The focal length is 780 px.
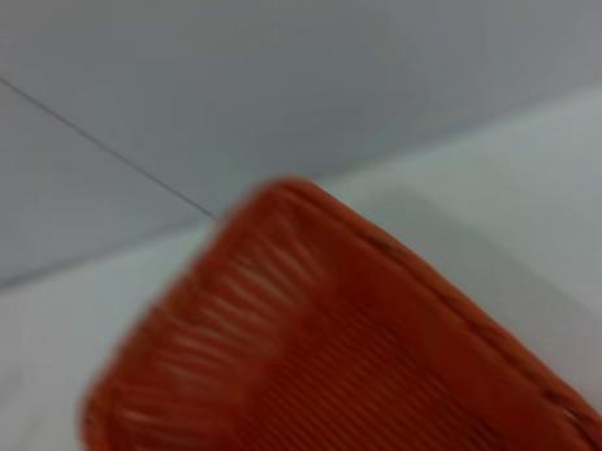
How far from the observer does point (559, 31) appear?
45.3 centimetres

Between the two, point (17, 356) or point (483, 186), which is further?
point (17, 356)

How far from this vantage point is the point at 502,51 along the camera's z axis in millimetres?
470

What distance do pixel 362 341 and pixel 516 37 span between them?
0.750ft

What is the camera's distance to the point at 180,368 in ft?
1.80

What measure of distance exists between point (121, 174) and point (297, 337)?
0.18m

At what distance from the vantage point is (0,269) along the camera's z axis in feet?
2.47

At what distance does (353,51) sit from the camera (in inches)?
18.85

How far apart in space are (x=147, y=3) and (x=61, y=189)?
0.23 m

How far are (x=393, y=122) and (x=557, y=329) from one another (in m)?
0.18

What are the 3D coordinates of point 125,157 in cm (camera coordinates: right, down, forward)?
(-12.8, -4.9, 58.8)

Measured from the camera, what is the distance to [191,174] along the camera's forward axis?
61.4 centimetres

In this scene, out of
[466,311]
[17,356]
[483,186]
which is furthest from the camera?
[17,356]

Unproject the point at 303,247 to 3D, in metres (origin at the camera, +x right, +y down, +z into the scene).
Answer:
(0.002, 0.015, 0.549)

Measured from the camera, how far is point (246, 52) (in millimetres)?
480

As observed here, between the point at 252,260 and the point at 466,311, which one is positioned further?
the point at 252,260

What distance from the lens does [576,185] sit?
0.50 metres
